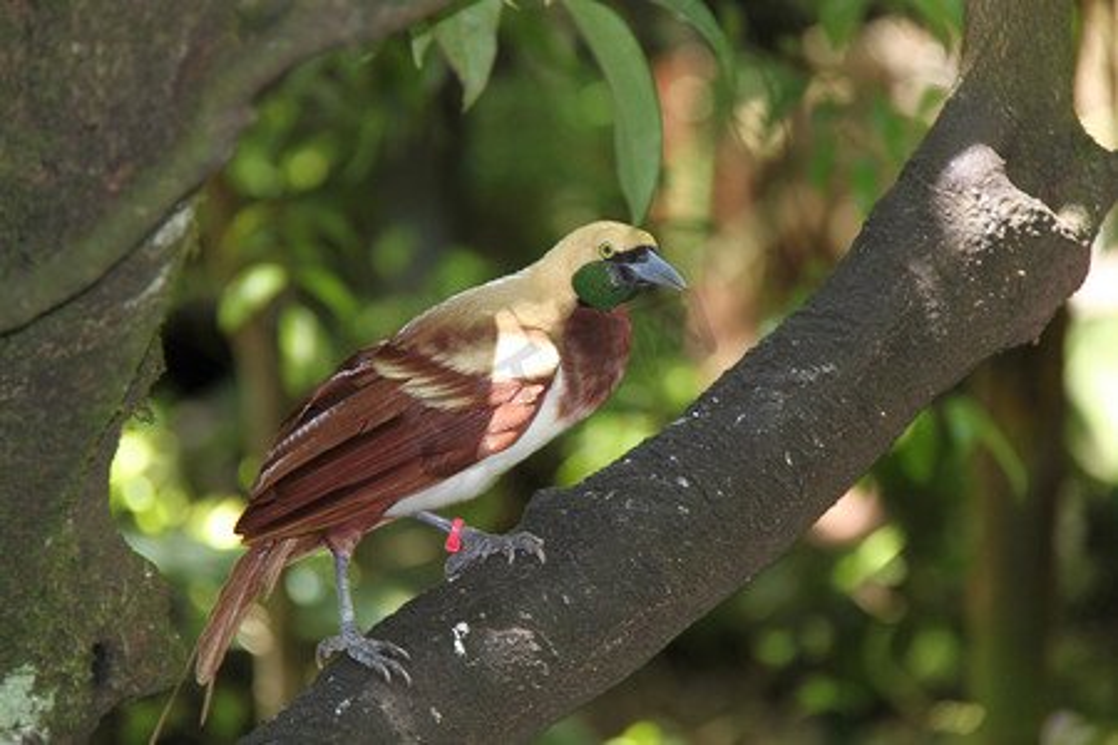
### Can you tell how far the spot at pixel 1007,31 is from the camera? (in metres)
That's 1.253 metres.

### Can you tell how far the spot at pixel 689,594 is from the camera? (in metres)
That's 1.142 metres.

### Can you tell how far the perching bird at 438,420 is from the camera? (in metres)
That's 1.148 metres.

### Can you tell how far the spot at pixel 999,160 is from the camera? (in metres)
That's 1.229 metres.

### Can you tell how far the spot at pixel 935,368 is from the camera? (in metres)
That's 1.199 metres.

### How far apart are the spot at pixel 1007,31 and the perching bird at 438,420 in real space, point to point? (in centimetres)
About 40.8 centimetres apart.

